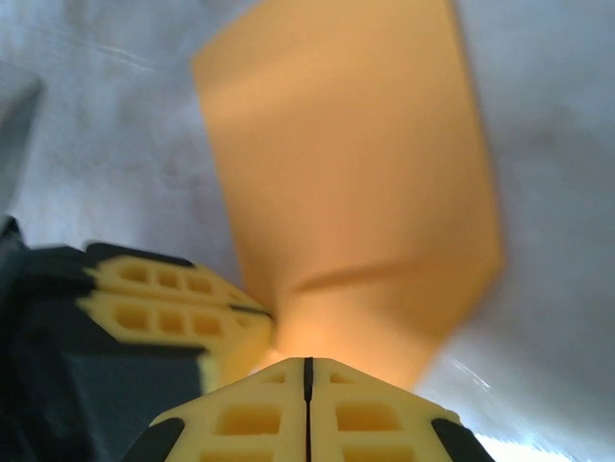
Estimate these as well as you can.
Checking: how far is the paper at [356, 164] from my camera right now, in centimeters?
The paper at [356, 164] sits about 12.2 cm away.
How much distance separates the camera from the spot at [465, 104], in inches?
The camera is 4.0 in from the spot at [465, 104].
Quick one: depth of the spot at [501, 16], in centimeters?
Approximately 9.4 cm.
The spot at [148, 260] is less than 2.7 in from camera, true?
nope
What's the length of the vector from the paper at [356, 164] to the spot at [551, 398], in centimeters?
I get 8.3 cm.
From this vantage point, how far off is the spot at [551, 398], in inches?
About 3.7 in.
